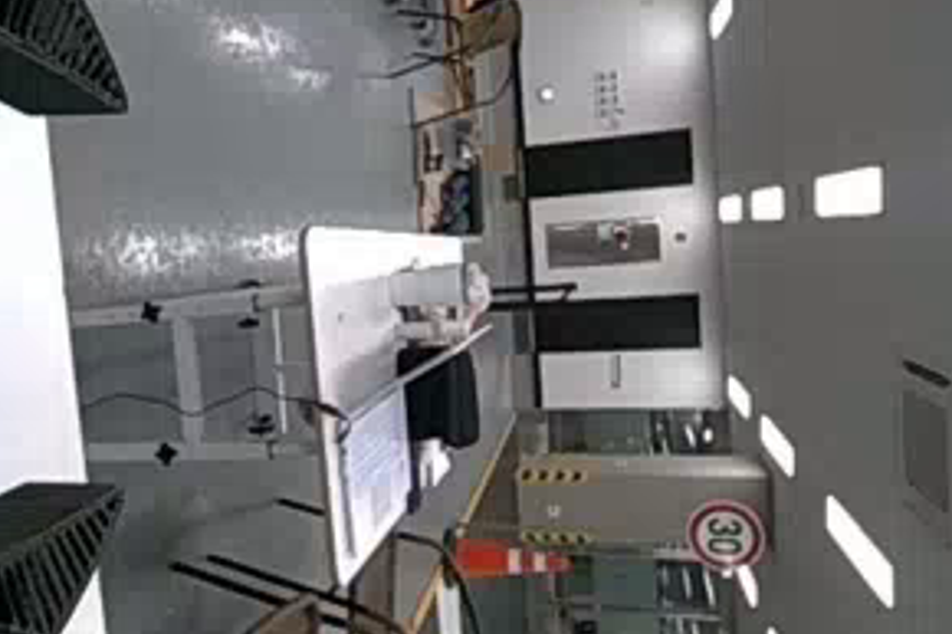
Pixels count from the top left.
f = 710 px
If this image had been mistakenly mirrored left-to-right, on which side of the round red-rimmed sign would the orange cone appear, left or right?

right

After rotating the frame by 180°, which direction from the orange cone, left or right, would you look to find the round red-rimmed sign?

left

